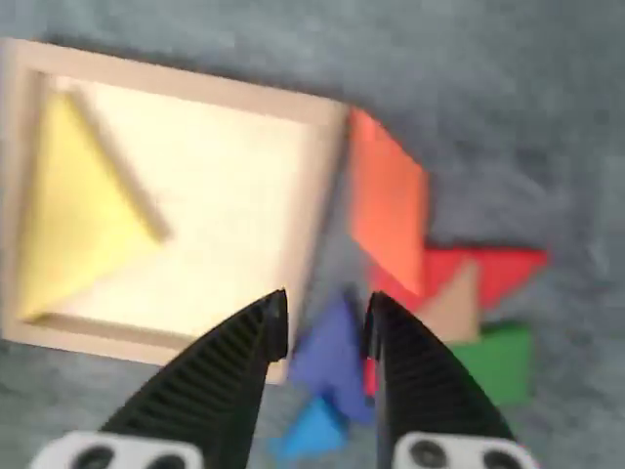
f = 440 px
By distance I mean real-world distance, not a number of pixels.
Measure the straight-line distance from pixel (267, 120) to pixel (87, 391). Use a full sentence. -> Taking depth into account, pixel (267, 120) and pixel (87, 391) are 15.0 cm apart.
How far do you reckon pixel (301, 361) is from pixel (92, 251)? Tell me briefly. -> Pixel (301, 361) and pixel (92, 251) are 9.6 cm apart.
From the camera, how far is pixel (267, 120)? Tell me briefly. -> Pixel (267, 120) is at a depth of 16.3 cm.
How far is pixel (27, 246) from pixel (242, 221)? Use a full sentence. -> Taking depth into account, pixel (27, 246) and pixel (242, 221) are 8.6 cm apart.
